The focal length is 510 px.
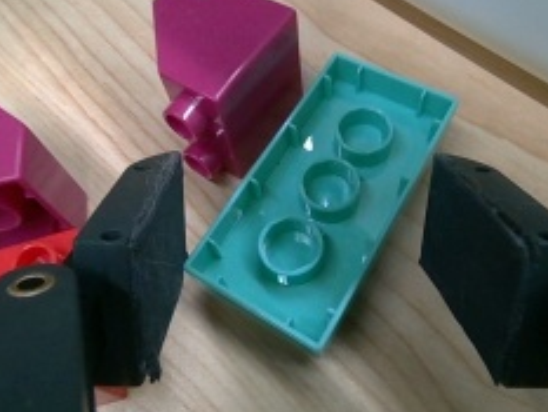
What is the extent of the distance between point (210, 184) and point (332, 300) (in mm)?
44

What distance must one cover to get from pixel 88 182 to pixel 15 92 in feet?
0.140

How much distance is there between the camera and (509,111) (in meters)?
0.127

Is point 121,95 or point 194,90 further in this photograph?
point 121,95

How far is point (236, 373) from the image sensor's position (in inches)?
4.19

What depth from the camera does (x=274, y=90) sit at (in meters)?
0.117

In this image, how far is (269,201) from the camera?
0.371 ft

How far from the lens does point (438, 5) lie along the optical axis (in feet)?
0.415

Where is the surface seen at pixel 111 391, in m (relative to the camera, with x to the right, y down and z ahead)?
(-0.032, 0.036, 0.101)

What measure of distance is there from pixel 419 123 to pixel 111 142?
0.079 meters

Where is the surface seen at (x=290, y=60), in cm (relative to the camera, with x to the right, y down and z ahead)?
(0.4, -3.4, 11.6)

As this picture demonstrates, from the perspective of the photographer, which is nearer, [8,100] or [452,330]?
[452,330]

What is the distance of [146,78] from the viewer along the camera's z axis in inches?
5.68

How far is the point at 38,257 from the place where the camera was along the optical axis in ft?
0.328

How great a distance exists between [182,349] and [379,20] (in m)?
0.104

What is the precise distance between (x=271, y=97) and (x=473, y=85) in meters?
0.054

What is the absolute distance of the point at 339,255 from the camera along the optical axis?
0.348ft

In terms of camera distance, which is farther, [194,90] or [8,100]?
[8,100]

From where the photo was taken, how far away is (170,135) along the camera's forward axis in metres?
0.134

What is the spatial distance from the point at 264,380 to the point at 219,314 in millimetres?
17

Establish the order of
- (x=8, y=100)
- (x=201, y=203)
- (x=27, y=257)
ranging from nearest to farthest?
1. (x=27, y=257)
2. (x=201, y=203)
3. (x=8, y=100)

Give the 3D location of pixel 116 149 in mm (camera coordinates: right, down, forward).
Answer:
(-42, -15, 134)

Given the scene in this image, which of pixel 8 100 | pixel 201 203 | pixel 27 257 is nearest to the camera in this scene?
pixel 27 257
